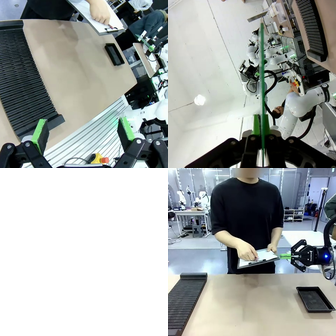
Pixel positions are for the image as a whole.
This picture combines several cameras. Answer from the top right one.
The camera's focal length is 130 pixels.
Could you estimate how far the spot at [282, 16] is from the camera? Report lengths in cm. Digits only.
155.0
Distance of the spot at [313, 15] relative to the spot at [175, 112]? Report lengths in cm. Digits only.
560.6
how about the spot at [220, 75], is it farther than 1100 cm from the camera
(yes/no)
No
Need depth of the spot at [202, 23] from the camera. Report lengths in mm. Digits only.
4190
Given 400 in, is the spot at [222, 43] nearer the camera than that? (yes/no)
Yes
